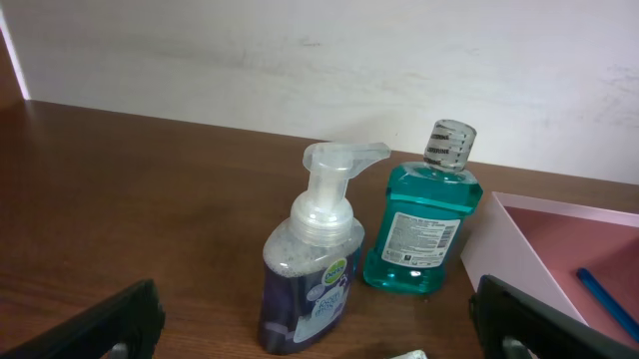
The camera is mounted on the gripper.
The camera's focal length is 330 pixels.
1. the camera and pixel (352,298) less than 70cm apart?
yep
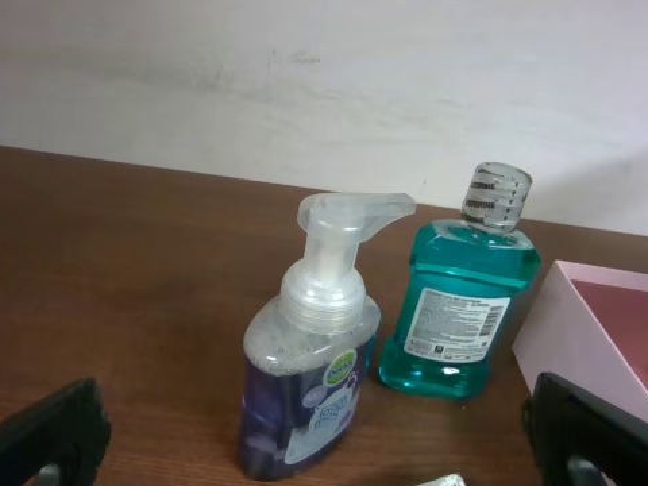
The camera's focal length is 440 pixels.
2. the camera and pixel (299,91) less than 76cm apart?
yep
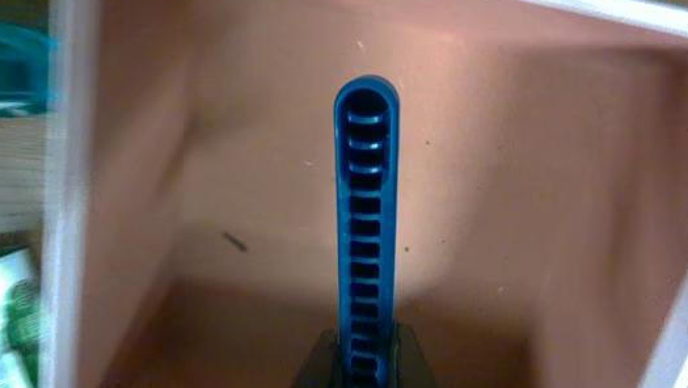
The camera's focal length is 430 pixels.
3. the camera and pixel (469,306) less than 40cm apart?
yep
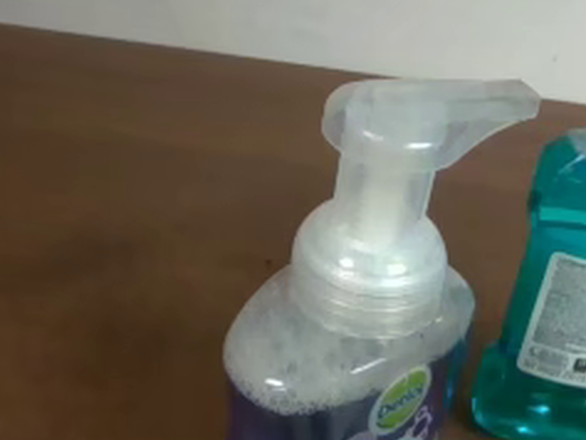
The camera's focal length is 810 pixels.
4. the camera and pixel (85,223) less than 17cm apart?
nope
